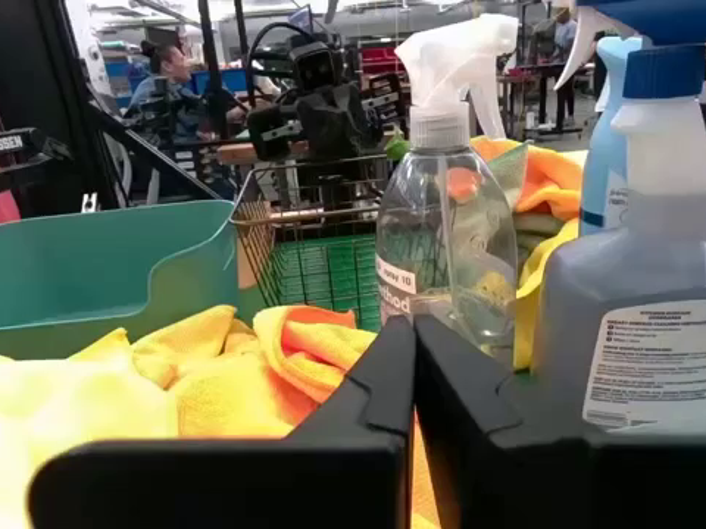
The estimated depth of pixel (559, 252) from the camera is 284 millimetres.
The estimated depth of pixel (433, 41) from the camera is 239 millimetres.
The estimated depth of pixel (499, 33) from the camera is 214 millimetres.
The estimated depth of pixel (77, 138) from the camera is 693 millimetres.
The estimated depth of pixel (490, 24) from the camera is 218 millimetres.
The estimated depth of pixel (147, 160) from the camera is 738 millimetres.
